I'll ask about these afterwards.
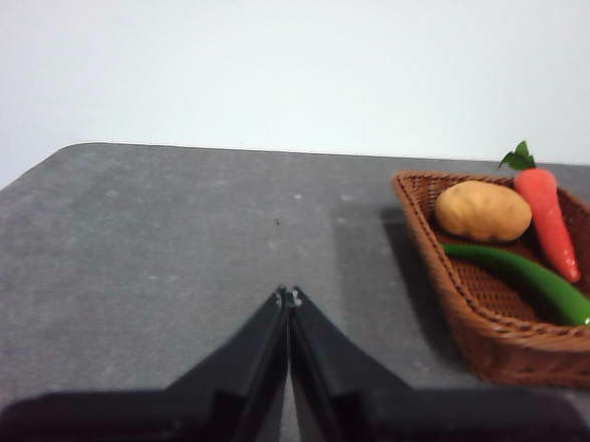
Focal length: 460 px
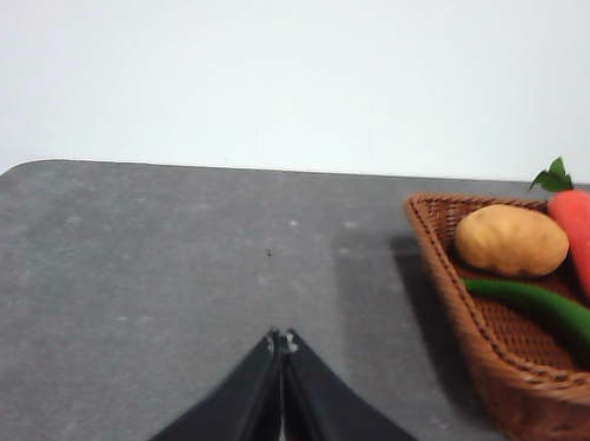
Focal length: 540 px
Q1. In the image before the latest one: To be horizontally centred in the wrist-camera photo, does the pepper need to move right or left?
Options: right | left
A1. left

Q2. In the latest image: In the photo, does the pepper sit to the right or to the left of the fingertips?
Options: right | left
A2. right

